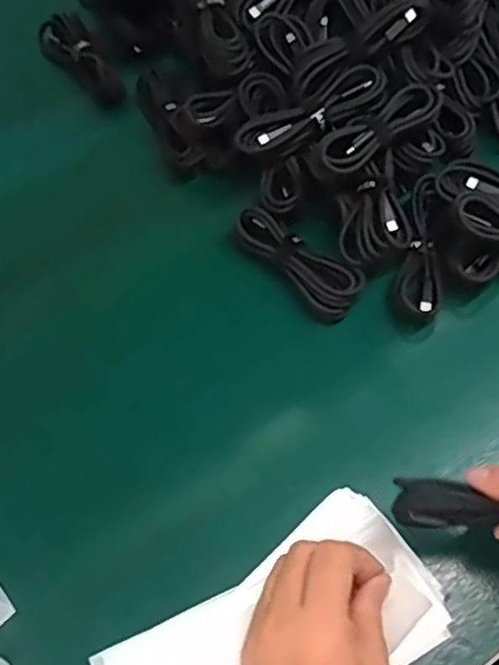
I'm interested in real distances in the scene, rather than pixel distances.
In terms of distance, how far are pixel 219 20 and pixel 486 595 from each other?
44.4 cm

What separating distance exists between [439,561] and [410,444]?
8.4 cm

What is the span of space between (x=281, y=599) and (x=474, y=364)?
0.700 ft

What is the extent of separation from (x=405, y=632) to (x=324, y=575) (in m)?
0.06

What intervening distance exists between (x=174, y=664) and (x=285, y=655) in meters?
0.09

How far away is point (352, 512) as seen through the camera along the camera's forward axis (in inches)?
14.46

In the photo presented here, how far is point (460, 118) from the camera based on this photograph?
0.49 metres

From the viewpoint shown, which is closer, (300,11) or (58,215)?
(300,11)

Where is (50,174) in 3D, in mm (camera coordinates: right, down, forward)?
(-231, -184, 797)

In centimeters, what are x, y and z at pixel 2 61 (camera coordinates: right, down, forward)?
(-26.8, -29.6, 75.1)

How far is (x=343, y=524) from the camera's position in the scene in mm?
357

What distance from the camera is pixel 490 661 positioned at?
351 millimetres

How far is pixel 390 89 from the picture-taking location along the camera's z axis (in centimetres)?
48.8

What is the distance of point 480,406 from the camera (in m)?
0.43

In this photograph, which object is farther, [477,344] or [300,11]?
[300,11]

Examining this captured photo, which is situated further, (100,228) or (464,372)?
(100,228)

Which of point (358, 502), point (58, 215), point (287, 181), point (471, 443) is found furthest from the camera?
point (58, 215)

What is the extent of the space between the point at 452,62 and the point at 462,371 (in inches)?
9.05

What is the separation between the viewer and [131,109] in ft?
1.87

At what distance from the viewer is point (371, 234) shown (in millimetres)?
442

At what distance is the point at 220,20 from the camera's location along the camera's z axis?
514 millimetres

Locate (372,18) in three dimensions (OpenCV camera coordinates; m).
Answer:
(0.092, -0.234, 0.495)

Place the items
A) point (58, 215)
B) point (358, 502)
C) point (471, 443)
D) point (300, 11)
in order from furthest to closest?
point (58, 215), point (300, 11), point (471, 443), point (358, 502)
